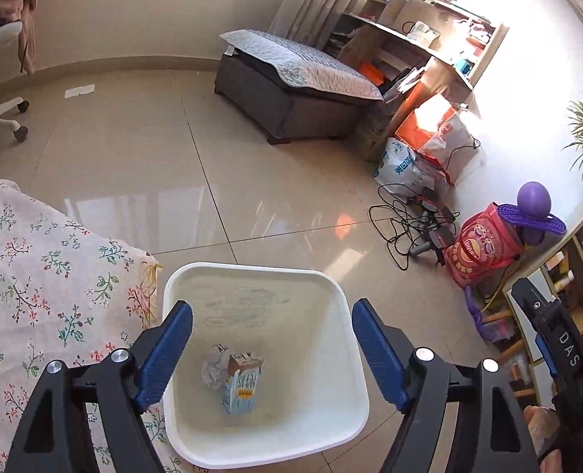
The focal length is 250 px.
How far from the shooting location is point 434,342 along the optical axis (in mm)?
681

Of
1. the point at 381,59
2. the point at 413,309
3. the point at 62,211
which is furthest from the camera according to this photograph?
the point at 381,59

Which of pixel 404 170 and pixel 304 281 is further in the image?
pixel 404 170

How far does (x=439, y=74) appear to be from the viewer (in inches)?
34.33

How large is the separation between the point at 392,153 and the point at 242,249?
867 mm

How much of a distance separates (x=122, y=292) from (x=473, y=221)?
1.182 m

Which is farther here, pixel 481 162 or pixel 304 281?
pixel 481 162

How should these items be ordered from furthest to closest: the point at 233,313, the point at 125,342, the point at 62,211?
1. the point at 62,211
2. the point at 233,313
3. the point at 125,342

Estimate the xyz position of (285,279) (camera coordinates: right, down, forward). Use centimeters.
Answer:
(-0.7, 5.3, 31.0)

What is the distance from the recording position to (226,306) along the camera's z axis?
343 millimetres

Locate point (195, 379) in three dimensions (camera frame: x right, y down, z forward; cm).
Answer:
(-16.5, 25.2, 37.0)

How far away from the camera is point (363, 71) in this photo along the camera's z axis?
51.32 inches

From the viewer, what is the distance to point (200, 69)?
1.268 meters

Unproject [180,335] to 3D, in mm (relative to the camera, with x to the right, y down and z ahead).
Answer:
(-45, 41, 91)

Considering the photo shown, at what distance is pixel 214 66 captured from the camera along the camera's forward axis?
1.296m

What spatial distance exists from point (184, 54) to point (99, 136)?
0.916 m

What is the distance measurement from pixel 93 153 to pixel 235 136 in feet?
1.746

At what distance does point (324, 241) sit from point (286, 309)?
15.62 inches

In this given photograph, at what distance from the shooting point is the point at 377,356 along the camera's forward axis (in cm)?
8.7

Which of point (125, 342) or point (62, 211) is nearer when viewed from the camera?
point (125, 342)

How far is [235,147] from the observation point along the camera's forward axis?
2.830ft

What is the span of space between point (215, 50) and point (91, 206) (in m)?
1.314

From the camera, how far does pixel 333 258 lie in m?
0.721
